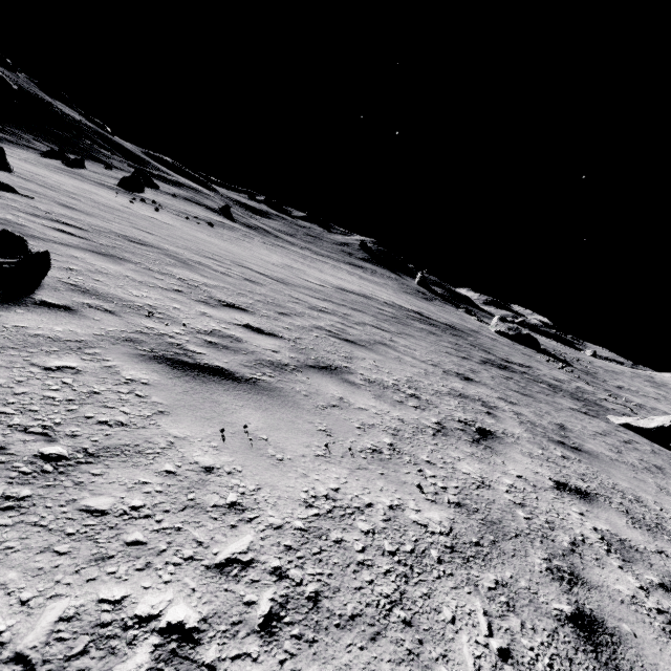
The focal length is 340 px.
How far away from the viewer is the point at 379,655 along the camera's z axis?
113 cm

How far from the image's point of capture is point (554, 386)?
15375 millimetres

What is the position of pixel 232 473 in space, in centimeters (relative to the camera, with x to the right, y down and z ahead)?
(-53, 70, 171)

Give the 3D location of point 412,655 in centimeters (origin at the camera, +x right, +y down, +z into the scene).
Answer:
(27, 112, 117)

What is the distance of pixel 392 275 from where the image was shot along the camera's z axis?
74.4 m

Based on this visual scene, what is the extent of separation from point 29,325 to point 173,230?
13511mm

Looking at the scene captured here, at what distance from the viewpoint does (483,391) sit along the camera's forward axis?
292 inches

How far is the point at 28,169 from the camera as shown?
15.4m

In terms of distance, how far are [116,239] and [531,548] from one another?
8454 mm

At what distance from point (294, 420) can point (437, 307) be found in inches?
1838

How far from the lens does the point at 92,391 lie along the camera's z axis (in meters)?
1.92

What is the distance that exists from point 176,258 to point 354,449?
23.6 ft

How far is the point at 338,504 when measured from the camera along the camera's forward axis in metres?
1.80

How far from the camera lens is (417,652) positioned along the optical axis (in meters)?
1.19

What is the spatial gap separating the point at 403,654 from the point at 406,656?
0.04ft

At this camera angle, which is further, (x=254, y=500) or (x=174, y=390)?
(x=174, y=390)

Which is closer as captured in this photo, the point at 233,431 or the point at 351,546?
the point at 351,546

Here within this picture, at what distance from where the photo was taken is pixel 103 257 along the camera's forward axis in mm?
5148

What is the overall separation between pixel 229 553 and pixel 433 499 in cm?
146

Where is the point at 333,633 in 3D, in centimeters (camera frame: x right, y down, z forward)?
(-1, 101, 114)

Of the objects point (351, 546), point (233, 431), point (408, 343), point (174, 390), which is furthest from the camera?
point (408, 343)

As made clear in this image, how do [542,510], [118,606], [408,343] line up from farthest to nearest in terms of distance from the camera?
[408,343] > [542,510] > [118,606]

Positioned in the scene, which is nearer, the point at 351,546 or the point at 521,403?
the point at 351,546
